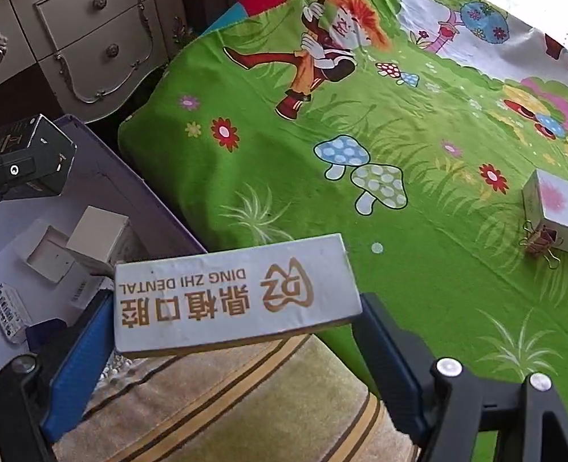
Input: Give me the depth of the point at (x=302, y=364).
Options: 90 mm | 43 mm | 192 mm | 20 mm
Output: 192 mm
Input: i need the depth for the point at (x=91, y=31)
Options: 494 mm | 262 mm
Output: 494 mm
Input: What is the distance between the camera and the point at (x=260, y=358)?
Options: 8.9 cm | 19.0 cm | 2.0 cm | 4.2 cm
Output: 19.0 cm
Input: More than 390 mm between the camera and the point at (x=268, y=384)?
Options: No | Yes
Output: No
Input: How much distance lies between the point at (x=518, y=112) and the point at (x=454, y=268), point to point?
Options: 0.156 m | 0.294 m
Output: 0.294 m
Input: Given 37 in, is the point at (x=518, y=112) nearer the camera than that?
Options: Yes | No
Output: Yes
